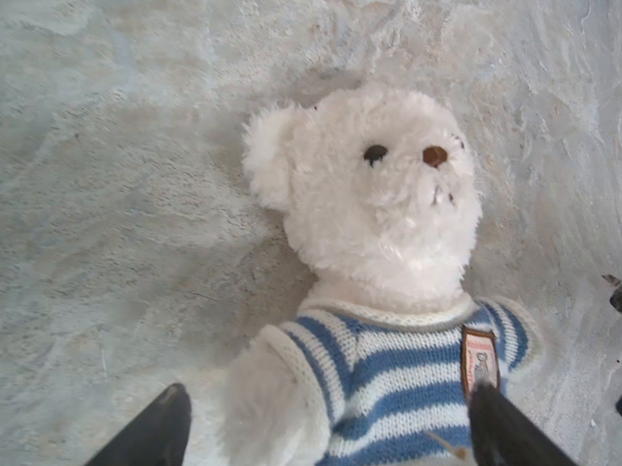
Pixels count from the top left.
Q: To grab the blue-and-white striped shirt @ (389, 371), do I steer left or right?
(A) right
(B) left
A: A
Q: Tell me how much farther the gripper must advance to line up with the blue-and-white striped shirt @ (389, 371).
(A) 2.4 cm
(B) 7.7 cm
(C) 4.3 cm
(D) 1.3 cm
A: C
